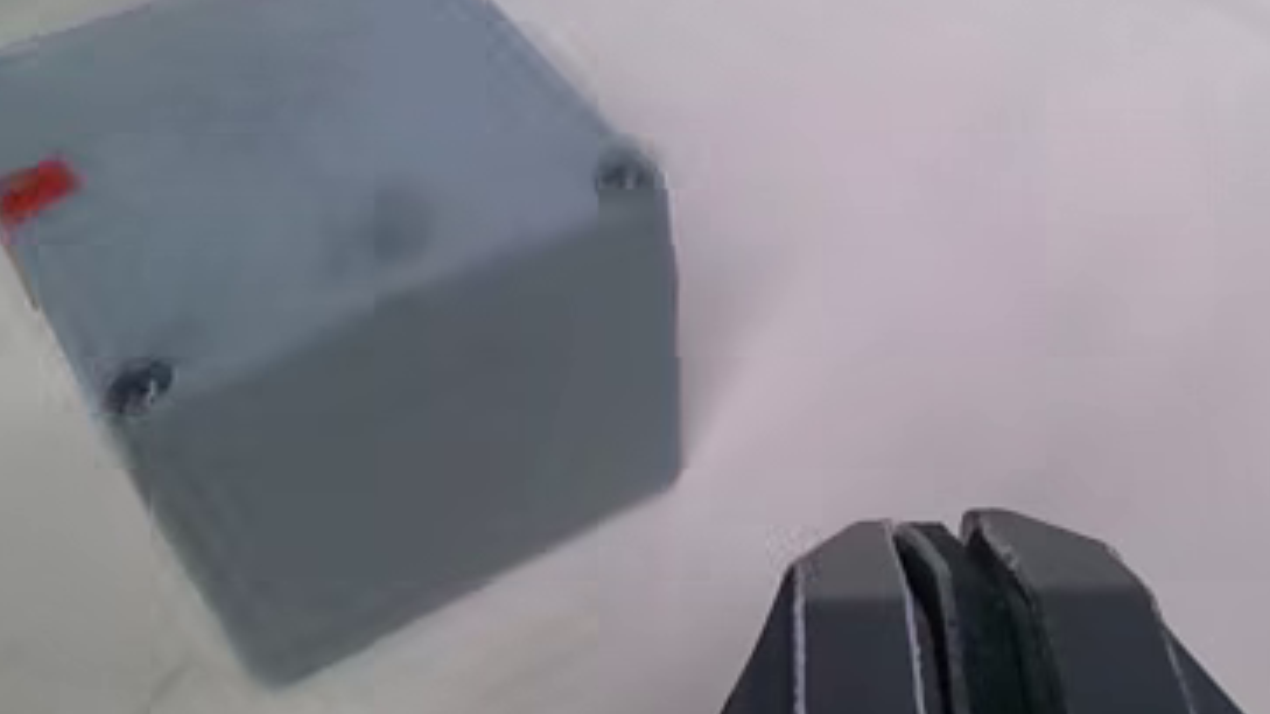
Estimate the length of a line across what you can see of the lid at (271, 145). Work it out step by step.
True size ≈ 6.9 cm
Edges: (14, 256), (519, 39)
Size in the image = √((519 - 14)² + (256 - 39)²) = 550 px
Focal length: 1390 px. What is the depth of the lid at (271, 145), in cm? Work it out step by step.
Depth = focal length × true size / size in the image = 1390 × 6.9 / 550 = 17.4 cm
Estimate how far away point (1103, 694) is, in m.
0.070
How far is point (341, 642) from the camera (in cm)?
18.4
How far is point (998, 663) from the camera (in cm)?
7.5
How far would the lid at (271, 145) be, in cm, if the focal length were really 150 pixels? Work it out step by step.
Depth = focal length × true size / size in the image = 150 × 6.9 / 550 = 1.9 cm
